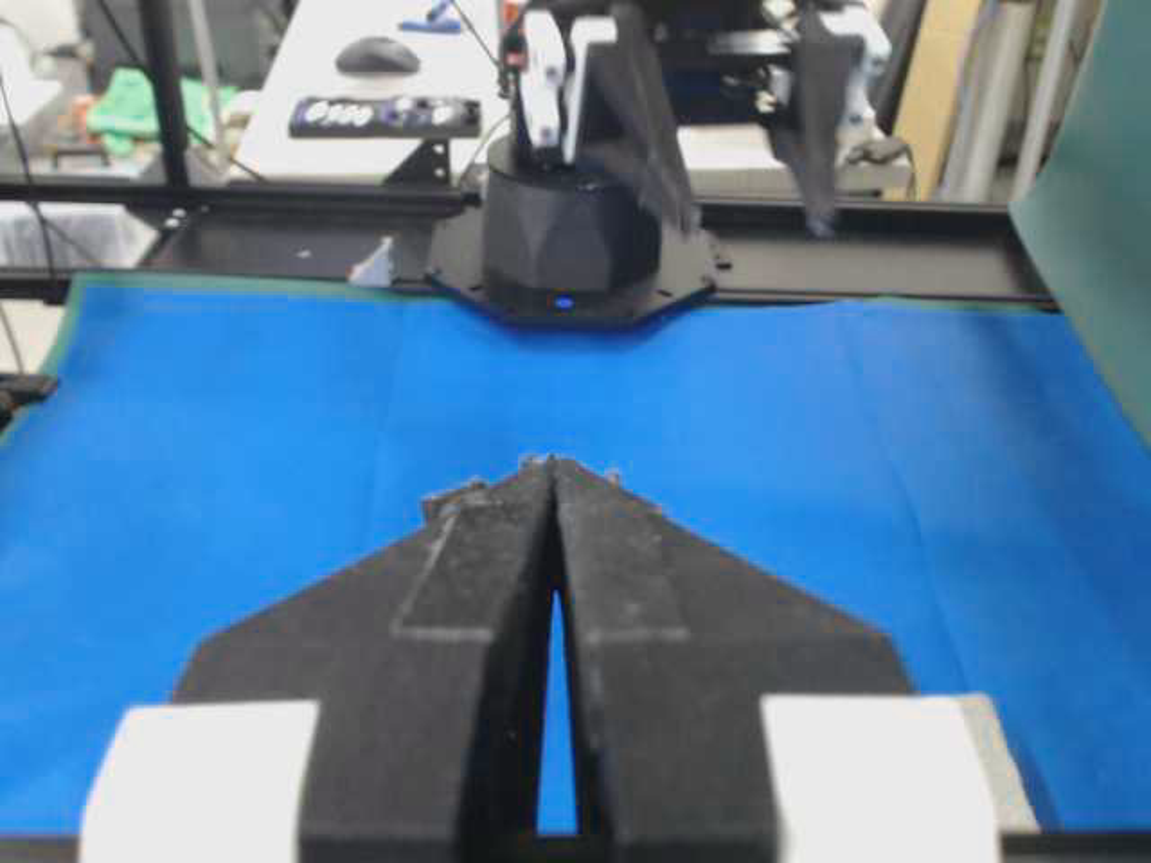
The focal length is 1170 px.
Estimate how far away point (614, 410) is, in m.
0.697
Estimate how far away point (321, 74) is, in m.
1.364
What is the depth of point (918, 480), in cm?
63.9
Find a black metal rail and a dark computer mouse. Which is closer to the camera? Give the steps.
Black metal rail: at (272, 189), depth ≈ 95.8 cm
Dark computer mouse: at (380, 54), depth ≈ 136.0 cm
Comparison: 95.8 < 136.0
Closer: black metal rail
